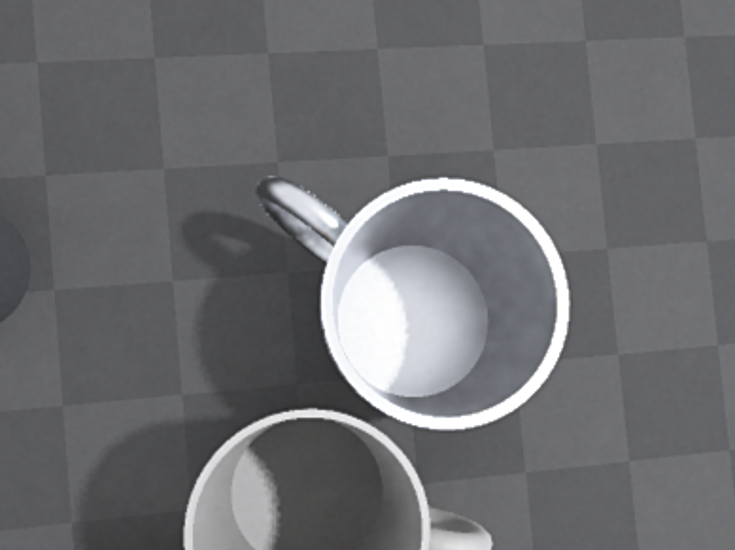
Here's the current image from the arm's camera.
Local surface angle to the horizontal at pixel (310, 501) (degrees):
0
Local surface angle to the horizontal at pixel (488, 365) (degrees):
83
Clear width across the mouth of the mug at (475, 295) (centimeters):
7.7
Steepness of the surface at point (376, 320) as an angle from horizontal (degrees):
0
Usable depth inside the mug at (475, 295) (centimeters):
7.4
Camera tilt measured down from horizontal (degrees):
80
